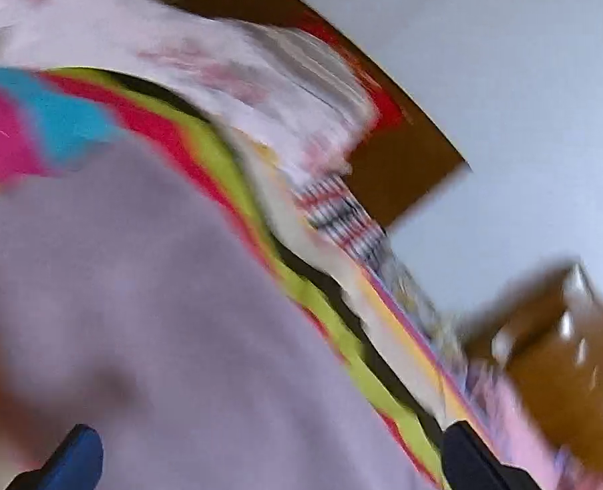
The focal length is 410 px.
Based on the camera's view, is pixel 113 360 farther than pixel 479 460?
Yes

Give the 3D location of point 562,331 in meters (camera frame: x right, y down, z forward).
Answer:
(1.068, 0.303, 1.414)

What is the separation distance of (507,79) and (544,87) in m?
0.164

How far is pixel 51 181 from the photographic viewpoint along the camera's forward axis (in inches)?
7.02

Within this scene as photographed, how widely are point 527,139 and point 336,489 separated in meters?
1.635

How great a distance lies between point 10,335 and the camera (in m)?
0.121

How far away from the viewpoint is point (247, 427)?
172 mm

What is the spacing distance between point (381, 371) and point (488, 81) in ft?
4.896

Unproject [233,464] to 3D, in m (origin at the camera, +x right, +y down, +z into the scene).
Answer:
(-0.028, 0.092, 0.155)

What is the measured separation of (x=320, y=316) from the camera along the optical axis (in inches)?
12.37

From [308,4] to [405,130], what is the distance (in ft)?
2.181

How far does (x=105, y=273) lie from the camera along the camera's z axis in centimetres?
17.0

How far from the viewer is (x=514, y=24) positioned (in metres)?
1.341

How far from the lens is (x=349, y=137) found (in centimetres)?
121.5

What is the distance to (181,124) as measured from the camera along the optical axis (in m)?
0.306

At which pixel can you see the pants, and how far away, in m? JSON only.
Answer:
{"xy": [209, 341], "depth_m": 0.188}

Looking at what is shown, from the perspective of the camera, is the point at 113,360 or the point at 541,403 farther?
the point at 541,403

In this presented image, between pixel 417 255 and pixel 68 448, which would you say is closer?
pixel 68 448
